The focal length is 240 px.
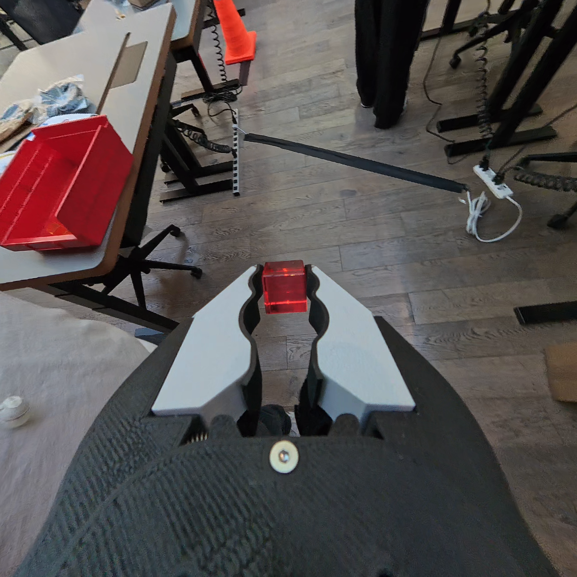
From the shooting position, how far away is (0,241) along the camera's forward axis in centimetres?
51.1

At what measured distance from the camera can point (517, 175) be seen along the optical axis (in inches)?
39.32

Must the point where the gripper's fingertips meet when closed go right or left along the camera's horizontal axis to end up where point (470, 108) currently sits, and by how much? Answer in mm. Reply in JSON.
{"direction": "right", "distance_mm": 1194}

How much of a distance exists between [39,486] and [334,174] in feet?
5.774

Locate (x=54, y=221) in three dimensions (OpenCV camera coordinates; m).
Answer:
(-0.567, -0.162, 0.586)

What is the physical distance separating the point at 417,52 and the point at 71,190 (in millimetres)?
2618

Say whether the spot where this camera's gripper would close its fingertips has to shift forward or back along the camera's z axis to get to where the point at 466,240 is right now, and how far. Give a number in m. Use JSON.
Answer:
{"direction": "forward", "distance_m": 1.112}

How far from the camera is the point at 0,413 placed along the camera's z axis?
6.55 inches

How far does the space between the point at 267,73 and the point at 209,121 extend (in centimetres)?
70.1

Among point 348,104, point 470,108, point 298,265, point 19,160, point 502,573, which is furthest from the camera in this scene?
point 348,104

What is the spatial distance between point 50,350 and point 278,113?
89.47 inches

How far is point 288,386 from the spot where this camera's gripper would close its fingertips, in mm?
1119

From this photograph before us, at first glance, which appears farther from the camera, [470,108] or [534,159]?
[470,108]

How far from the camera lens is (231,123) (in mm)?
2025

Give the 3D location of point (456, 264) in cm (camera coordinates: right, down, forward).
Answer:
(85.4, -12.3, 123.0)

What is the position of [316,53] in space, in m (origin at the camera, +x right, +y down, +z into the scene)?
(0.249, -2.082, 2.149)

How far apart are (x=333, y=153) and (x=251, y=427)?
1.776 metres

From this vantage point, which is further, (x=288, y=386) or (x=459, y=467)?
(x=288, y=386)

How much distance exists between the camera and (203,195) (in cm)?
176.5

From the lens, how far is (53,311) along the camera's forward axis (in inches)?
9.85

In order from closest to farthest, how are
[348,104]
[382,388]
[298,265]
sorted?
[382,388]
[298,265]
[348,104]

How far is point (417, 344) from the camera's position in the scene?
1.127m

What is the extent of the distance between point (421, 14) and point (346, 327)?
5.809 feet

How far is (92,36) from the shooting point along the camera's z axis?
0.996 metres

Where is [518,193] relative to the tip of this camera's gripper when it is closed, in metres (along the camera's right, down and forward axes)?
(1.244, -0.498, 1.153)

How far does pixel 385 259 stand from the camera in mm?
1315
